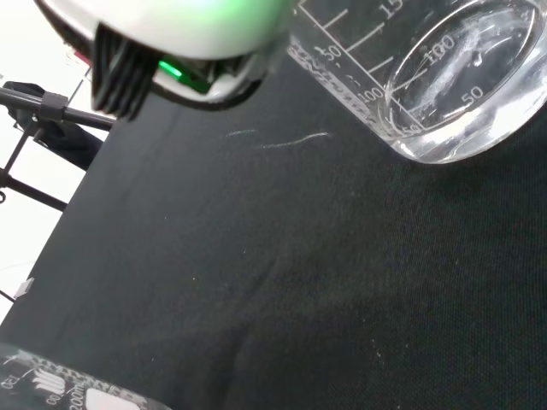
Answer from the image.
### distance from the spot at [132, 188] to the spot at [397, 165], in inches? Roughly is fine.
13 in

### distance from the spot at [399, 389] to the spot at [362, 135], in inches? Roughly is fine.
4 in

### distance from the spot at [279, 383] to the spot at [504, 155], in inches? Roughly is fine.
4 in

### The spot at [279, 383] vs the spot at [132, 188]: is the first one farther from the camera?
No

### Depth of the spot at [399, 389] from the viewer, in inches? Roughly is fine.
5 in

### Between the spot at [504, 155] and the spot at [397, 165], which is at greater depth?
The spot at [397, 165]

